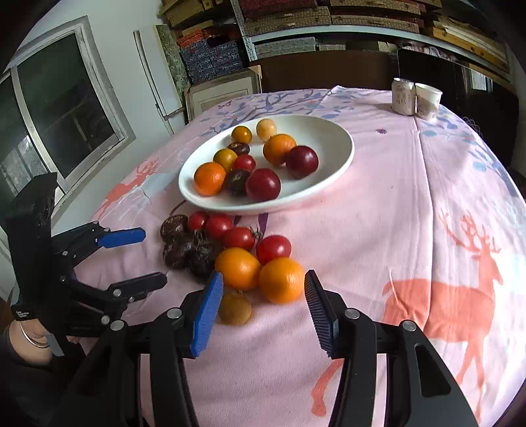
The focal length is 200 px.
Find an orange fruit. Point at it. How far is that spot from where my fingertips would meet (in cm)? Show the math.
Where the fingertips would meet: pixel (266, 279), depth ≈ 12.9 cm
Orange fruit: pixel (282, 278), depth ≈ 14.3 cm
Ahead = object depth − fingertip depth = 14.3 − 12.9 = 1.4 cm
Right of the fingertips ≈ 1.2 cm
Down from the fingertips ≈ 0.3 cm
Straight-line distance = √(ahead² + right² + down²) = √(1.4² + 1.2² + 0.3²) = 1.9 cm
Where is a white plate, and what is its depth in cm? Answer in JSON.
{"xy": [333, 144], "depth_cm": 27.0}
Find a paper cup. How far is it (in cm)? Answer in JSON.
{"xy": [402, 89], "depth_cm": 31.1}
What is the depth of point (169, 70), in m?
1.11
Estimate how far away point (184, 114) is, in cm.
142.1
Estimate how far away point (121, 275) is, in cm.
21.7
